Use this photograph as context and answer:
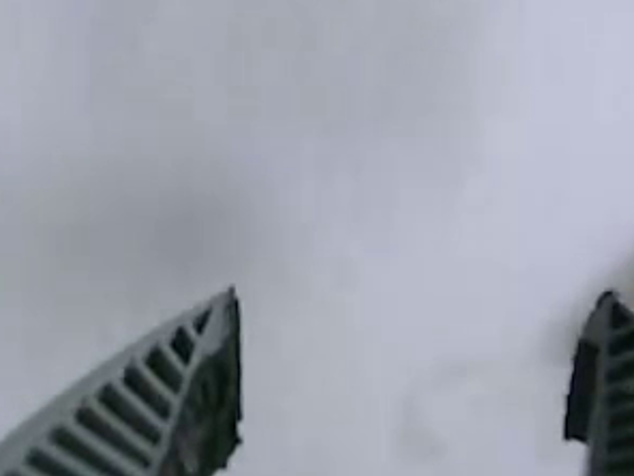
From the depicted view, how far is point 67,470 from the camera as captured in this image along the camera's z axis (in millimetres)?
94

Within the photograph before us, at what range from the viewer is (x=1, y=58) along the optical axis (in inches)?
7.34

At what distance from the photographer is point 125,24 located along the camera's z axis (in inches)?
7.29

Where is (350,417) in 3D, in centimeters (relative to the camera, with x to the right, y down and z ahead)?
(0.6, 3.3, 18.3)

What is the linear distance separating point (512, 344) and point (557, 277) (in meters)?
0.015

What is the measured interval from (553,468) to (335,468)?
0.040 metres

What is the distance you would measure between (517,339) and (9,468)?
0.110 m

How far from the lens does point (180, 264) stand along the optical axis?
0.185m

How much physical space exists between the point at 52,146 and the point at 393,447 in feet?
0.283

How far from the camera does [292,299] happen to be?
18.4cm

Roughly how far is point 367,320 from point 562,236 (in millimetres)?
39

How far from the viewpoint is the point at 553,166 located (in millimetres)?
181

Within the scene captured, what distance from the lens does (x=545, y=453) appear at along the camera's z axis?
0.182m

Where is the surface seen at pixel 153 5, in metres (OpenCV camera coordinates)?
(-0.032, -0.045, 0.185)

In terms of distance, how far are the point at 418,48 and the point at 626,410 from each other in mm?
95

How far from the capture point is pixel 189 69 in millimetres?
184

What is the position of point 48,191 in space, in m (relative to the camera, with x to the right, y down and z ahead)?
(-0.052, -0.009, 0.186)

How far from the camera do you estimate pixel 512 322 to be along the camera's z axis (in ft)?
0.596
